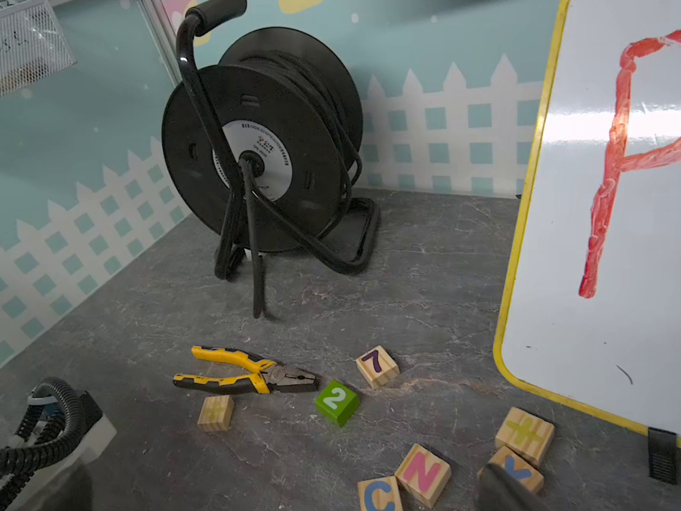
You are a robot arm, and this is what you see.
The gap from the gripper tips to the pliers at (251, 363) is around 35.1 cm.
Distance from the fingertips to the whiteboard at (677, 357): 29.2 cm.
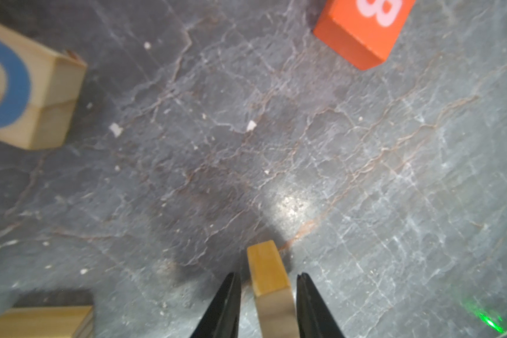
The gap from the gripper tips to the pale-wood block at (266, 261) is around 1.5 cm.
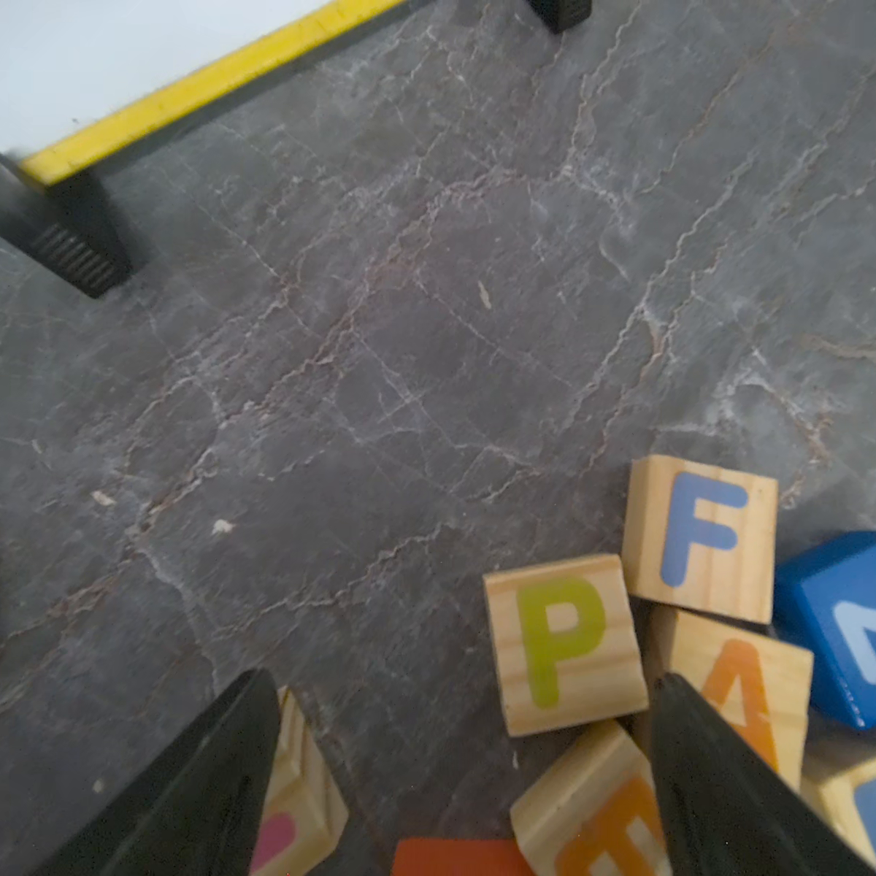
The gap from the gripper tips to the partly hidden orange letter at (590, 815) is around 3.5 cm.
